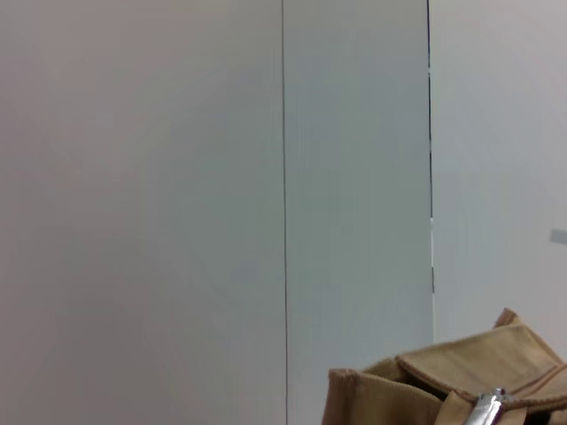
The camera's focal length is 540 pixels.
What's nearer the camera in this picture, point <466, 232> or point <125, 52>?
point <125, 52>

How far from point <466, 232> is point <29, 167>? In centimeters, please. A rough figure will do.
70

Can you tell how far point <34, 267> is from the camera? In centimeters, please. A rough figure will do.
44

